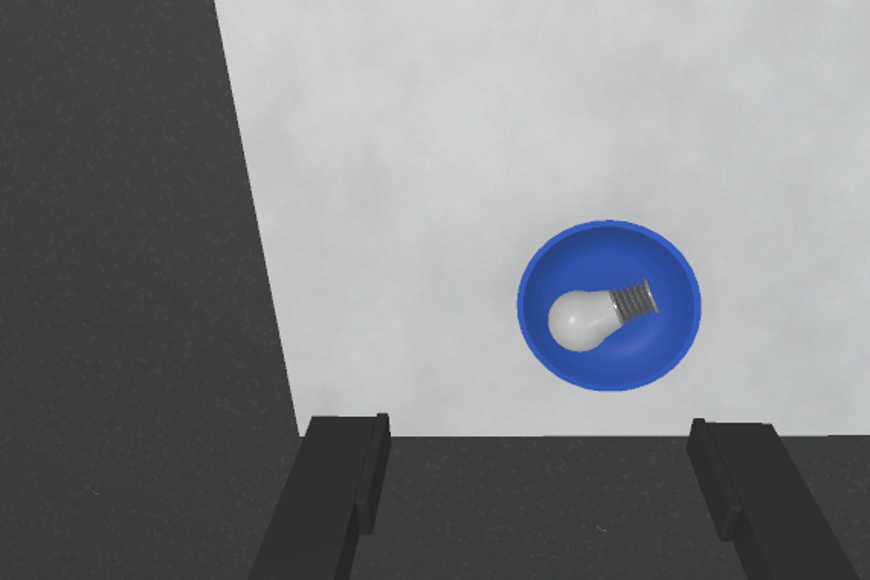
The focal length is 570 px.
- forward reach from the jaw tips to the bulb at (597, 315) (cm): 11.9
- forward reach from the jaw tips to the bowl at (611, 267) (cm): 14.7
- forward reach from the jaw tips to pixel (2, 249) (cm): 20.2
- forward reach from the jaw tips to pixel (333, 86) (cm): 19.2
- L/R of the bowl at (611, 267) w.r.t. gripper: right
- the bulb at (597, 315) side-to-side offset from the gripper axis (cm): right by 3.5
